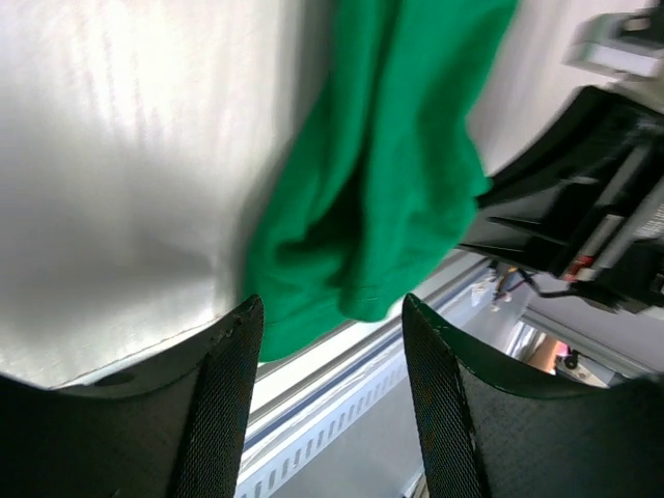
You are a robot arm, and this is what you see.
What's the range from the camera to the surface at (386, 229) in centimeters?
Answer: 16.9
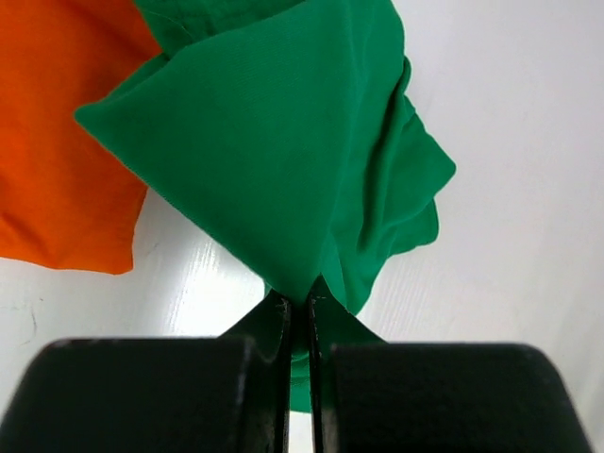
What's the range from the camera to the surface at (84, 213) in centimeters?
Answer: 21.5
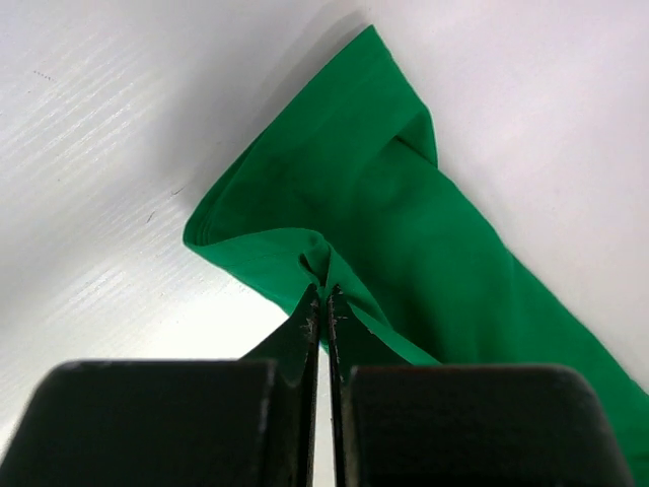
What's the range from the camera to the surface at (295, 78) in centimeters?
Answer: 21.6
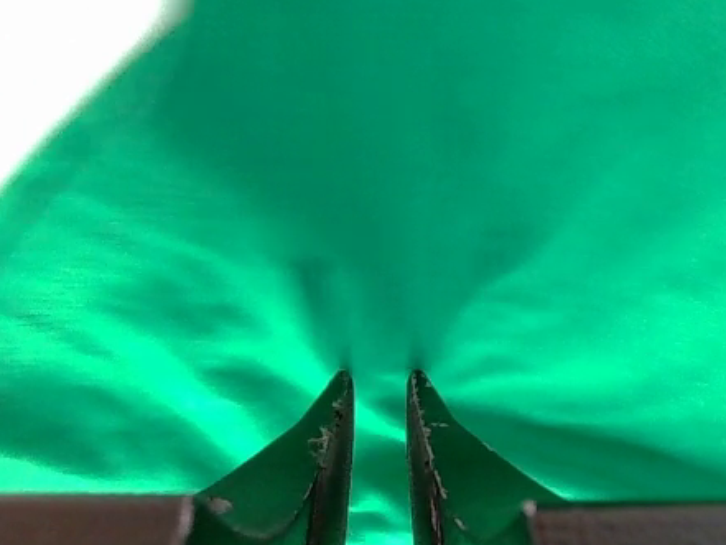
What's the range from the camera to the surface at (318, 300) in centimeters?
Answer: 14.7
